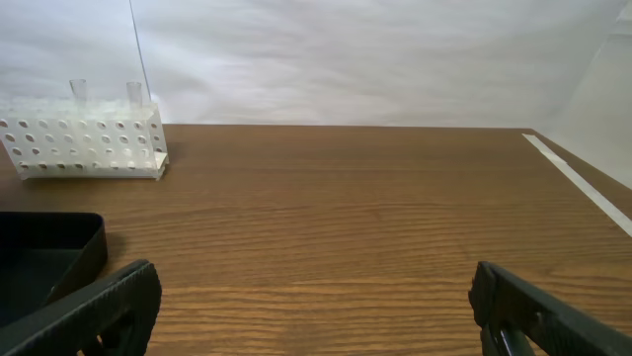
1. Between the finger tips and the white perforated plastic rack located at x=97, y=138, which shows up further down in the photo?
the finger tips
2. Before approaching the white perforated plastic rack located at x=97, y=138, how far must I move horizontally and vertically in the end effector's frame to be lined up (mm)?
left by 285 millimeters / down by 74 millimeters
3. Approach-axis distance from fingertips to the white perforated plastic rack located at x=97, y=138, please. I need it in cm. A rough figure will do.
31 centimeters
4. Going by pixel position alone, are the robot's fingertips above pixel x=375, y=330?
yes
